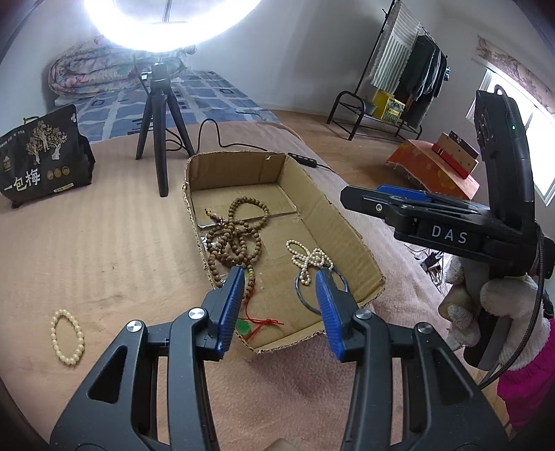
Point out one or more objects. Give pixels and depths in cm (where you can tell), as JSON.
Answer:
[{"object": "box", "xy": [361, 257], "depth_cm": 24.2}, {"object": "black bag", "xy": [45, 156]}]

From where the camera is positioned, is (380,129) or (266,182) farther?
(380,129)

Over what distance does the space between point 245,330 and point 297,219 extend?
0.186m

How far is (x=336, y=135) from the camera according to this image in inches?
65.68

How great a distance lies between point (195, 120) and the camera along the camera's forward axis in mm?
521

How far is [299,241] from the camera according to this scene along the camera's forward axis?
0.296 meters

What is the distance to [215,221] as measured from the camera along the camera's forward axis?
27.5cm

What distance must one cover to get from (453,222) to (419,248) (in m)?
1.067

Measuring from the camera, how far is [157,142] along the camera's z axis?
265mm

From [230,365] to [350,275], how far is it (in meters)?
0.178

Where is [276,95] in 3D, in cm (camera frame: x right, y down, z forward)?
(-1.8, -107.4, 164.8)

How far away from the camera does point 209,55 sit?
1120 mm

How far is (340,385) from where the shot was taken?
172mm

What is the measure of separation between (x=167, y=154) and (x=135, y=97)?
54.1 cm

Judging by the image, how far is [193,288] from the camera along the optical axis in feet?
0.699

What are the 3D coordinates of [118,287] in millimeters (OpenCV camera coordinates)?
(-179, 76, 181)

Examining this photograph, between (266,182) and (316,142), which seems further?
(316,142)

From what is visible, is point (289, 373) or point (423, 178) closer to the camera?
point (289, 373)
